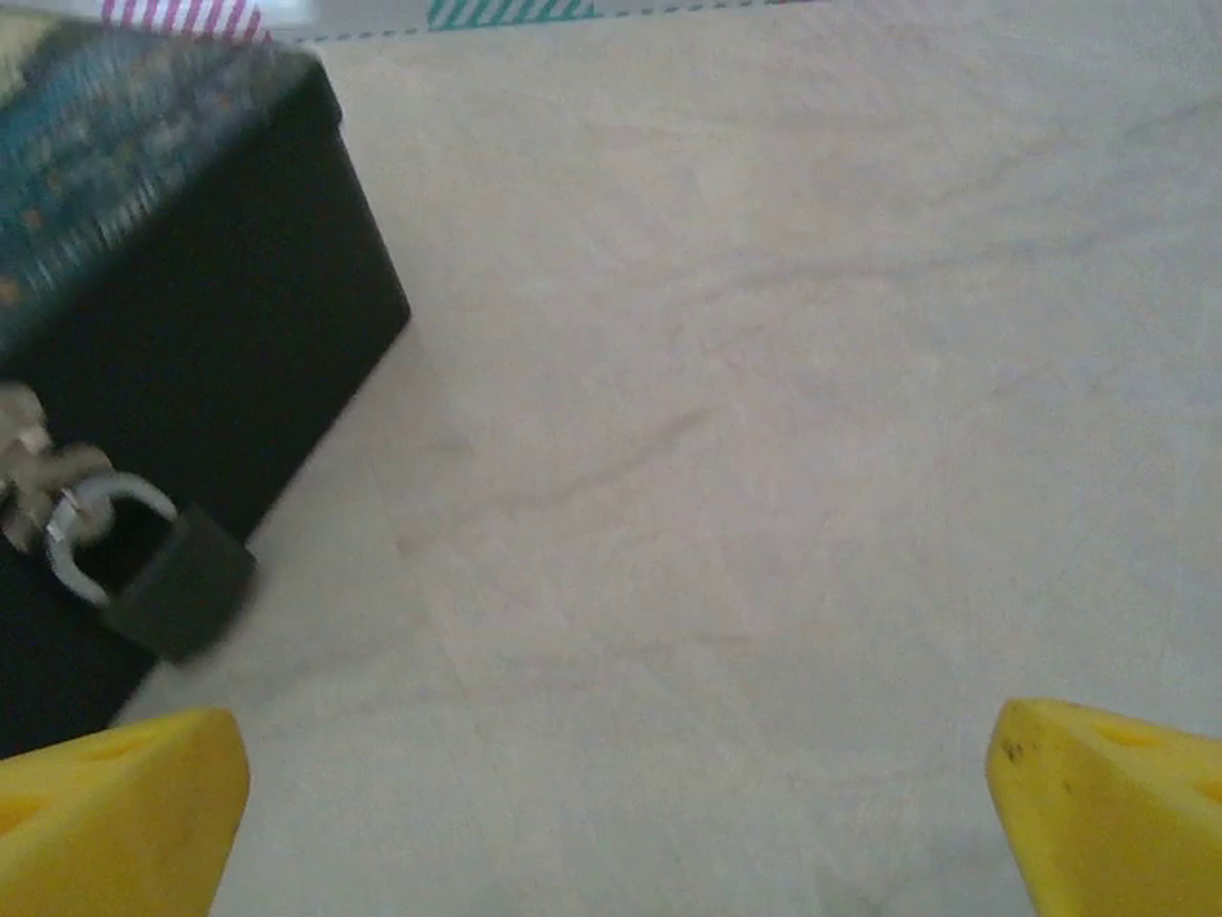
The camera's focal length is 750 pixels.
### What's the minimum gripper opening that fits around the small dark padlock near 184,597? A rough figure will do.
Approx. 3 cm.

